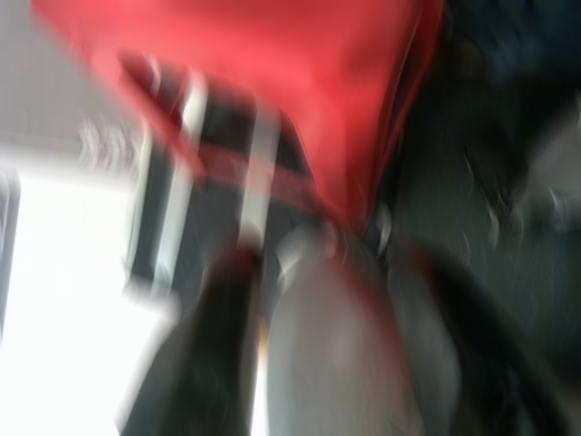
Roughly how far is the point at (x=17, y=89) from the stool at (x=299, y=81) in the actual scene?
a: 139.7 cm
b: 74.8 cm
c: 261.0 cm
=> b
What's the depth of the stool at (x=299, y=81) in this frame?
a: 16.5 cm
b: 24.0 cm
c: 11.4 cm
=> b
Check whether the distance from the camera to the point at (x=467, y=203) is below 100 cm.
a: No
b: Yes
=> b
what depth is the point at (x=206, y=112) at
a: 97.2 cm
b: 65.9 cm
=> b
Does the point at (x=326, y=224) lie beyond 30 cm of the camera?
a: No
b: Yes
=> b
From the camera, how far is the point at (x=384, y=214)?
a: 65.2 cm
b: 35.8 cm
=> a
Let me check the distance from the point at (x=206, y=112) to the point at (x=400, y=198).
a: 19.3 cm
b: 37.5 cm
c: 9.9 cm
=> b
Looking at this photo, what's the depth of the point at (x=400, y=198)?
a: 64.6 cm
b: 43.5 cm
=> a
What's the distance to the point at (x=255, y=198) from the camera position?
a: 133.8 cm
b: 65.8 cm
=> b
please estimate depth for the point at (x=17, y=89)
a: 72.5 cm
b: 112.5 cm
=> a
